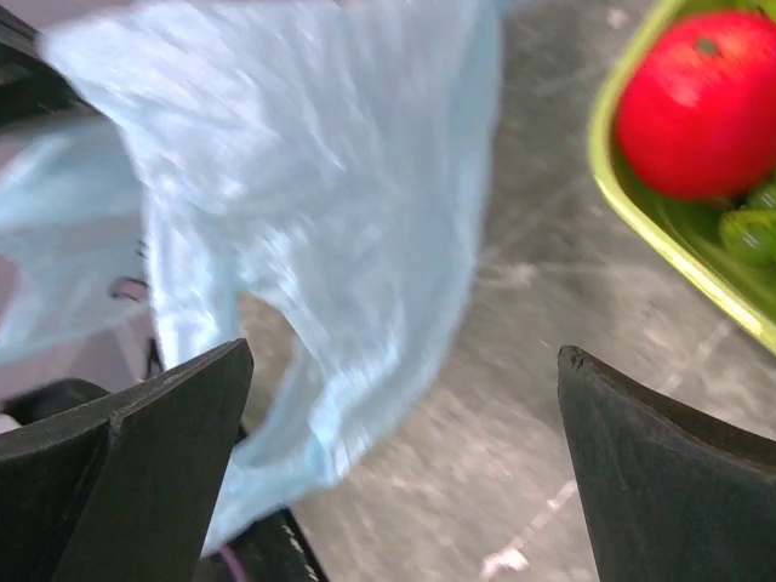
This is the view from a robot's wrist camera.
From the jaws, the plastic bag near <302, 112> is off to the left as seen in the photo.
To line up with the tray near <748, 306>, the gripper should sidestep right.
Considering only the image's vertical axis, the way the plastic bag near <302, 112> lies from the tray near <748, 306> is up.
